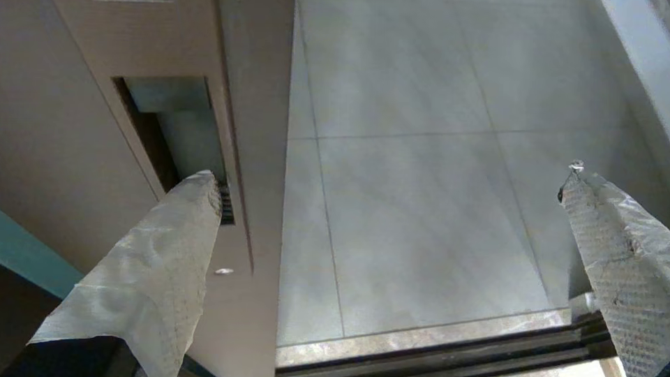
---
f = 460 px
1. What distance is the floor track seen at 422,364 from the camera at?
Looks like 3.7 ft.
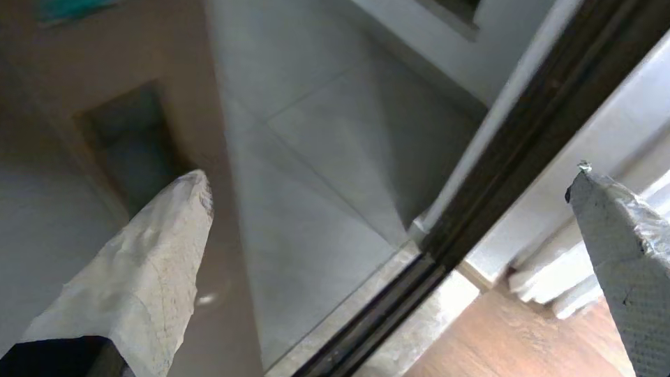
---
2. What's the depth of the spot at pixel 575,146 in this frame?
The spot at pixel 575,146 sits about 2.4 ft away.
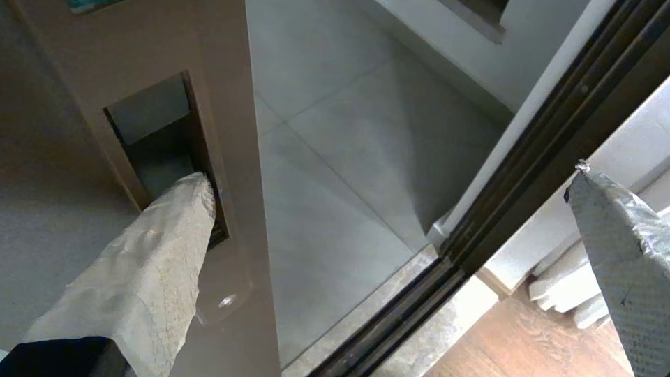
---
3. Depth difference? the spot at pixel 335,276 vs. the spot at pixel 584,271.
About 0.8 ft further away.
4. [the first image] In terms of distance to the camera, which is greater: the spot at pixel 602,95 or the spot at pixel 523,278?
I'd go with the spot at pixel 602,95.
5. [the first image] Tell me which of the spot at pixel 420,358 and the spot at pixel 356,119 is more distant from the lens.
The spot at pixel 356,119 is more distant.
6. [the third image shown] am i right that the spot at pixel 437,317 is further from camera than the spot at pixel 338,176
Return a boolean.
false
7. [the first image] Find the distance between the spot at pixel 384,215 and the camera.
I'd estimate 4.2 ft.
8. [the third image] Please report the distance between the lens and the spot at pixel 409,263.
It's 4.1 ft away.
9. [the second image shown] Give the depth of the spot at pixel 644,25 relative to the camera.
About 1.8 ft from the camera.
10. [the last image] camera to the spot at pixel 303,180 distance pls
Its depth is about 4.4 ft.
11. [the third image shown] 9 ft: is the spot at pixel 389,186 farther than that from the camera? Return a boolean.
false
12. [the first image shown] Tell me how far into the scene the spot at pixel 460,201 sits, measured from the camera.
Around 4.4 ft.
